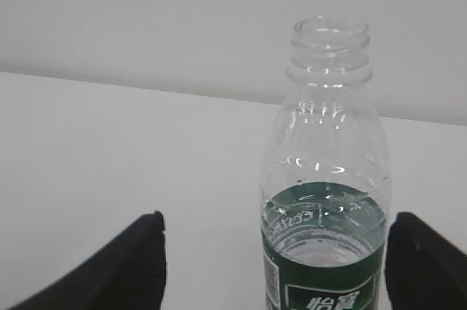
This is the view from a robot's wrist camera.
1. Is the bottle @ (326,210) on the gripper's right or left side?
right
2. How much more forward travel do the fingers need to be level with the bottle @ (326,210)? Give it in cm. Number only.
5.4
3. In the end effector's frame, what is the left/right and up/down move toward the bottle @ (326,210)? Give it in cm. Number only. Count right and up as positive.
[2.4, -3.0]
